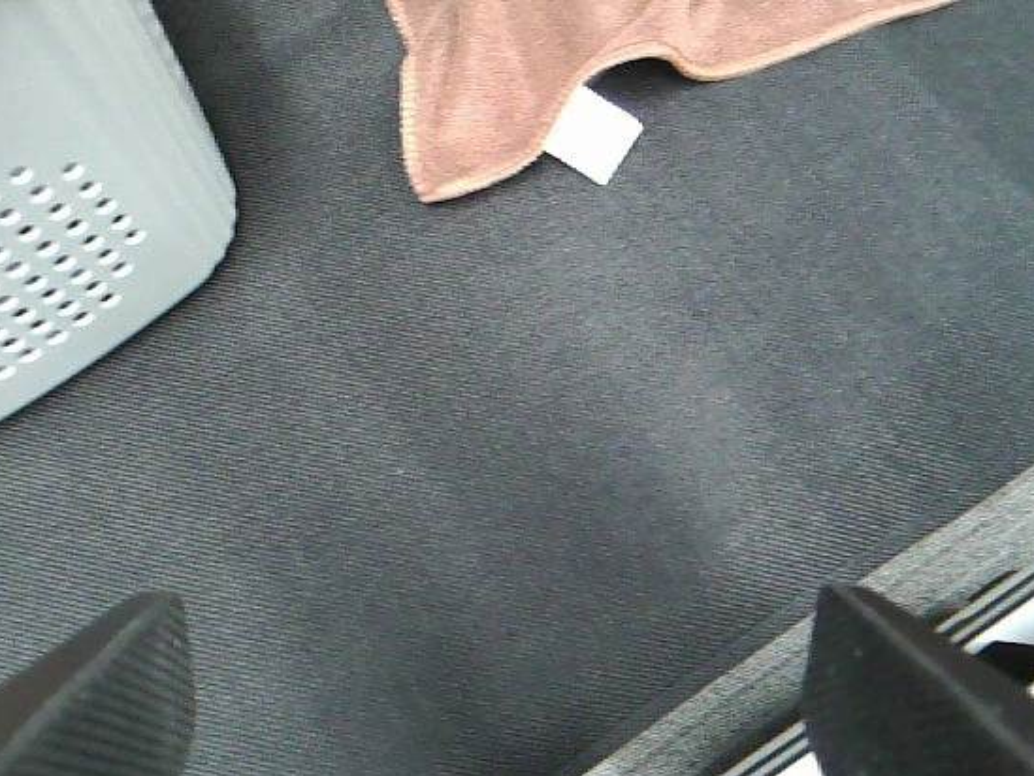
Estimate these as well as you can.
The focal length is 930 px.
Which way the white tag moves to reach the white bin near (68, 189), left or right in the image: left.
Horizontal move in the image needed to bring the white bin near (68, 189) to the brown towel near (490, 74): right.
